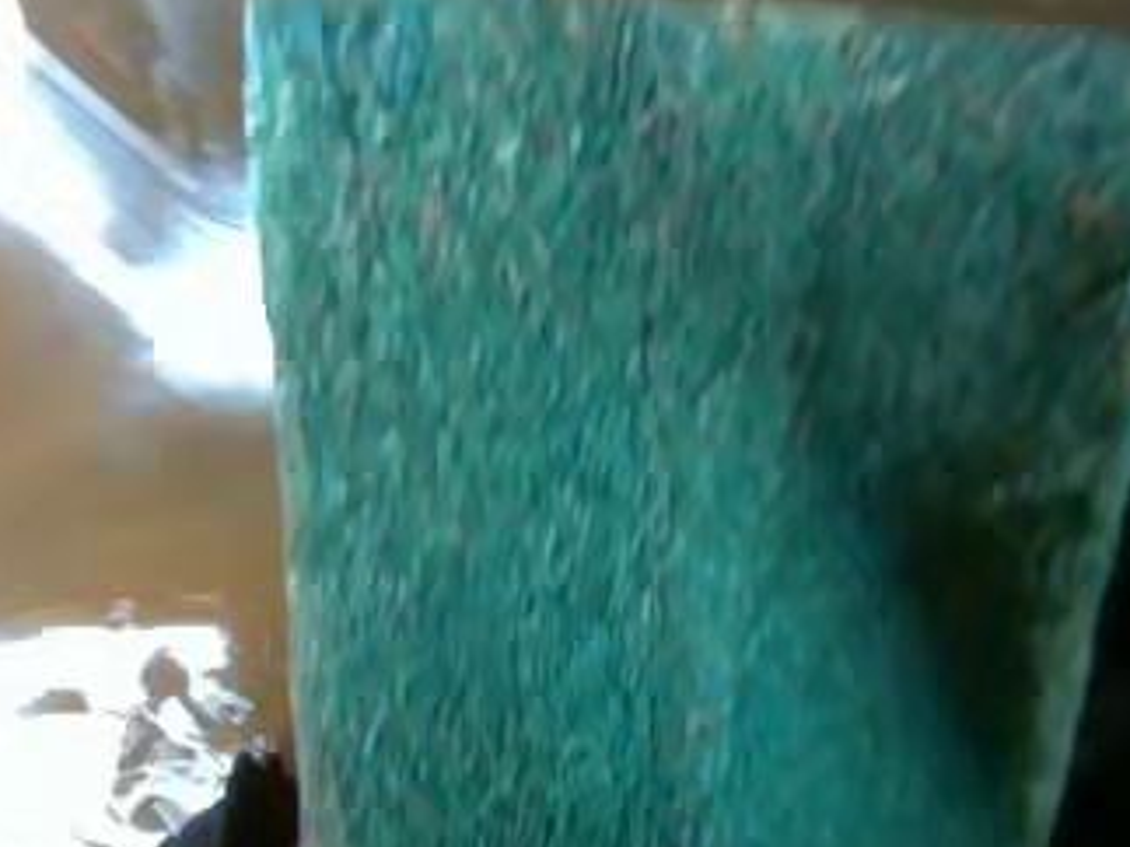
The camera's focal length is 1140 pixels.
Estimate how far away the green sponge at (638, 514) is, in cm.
7.1
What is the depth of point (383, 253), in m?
0.067
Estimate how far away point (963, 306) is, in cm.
6.6
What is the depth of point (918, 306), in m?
0.066
